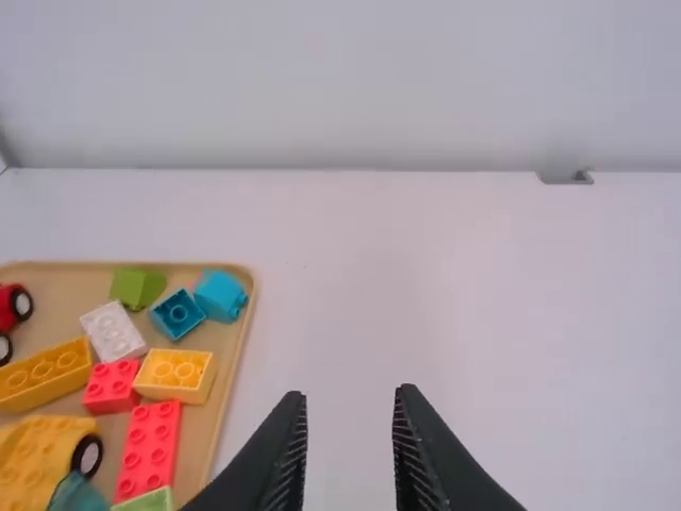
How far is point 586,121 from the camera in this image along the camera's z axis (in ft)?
1.710

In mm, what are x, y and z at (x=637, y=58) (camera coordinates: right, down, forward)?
(330, -231, 471)

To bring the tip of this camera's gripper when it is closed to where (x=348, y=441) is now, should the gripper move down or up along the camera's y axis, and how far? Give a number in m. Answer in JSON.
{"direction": "down", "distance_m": 0.090}

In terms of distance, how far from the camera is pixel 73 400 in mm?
306

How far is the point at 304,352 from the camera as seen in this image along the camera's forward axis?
0.338 meters

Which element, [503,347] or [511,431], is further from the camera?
[503,347]

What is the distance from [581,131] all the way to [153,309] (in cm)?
53.7

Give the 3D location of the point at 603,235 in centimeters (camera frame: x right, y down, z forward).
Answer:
(27.4, -2.6, 44.4)

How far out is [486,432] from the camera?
287 mm

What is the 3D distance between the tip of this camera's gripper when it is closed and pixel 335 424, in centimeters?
21.5

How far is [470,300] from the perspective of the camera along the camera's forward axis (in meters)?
0.378

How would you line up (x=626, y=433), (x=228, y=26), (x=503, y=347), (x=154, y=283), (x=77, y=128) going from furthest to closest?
(x=77, y=128) > (x=228, y=26) > (x=154, y=283) > (x=503, y=347) > (x=626, y=433)

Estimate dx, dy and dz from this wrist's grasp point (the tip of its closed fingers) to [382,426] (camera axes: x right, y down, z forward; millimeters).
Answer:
(23, 83, 197)

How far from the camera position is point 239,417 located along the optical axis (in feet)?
0.976

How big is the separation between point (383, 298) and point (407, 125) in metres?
0.264

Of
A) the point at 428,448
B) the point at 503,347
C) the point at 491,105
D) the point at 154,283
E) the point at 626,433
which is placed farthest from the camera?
the point at 491,105

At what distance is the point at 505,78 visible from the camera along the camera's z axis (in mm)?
493

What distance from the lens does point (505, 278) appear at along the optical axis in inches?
15.64

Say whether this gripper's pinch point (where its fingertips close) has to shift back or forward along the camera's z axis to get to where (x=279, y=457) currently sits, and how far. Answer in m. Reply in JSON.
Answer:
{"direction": "back", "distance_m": 0.032}

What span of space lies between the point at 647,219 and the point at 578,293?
167mm

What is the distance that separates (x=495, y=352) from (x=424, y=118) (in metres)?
0.322

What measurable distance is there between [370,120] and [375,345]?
31.5 centimetres

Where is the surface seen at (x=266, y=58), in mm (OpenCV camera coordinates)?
(-99, -239, 490)

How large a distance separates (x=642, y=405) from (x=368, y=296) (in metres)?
0.225

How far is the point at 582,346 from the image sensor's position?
0.339 meters

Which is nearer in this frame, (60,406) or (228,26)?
(60,406)

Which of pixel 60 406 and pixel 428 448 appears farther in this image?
pixel 60 406
